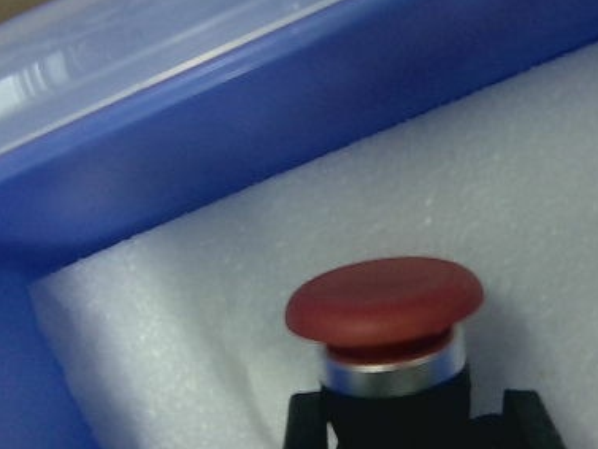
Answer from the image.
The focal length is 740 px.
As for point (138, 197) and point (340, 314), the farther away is point (138, 197).
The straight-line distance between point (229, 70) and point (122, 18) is 2.5 cm.
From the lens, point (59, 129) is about 13.2 cm away.
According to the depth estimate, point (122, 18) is 13.6 cm from the camera.
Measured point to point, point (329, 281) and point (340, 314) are 1.6 cm apart.
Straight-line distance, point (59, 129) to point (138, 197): 2.9 cm.
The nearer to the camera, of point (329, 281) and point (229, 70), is point (229, 70).
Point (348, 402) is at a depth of 13.8 cm.
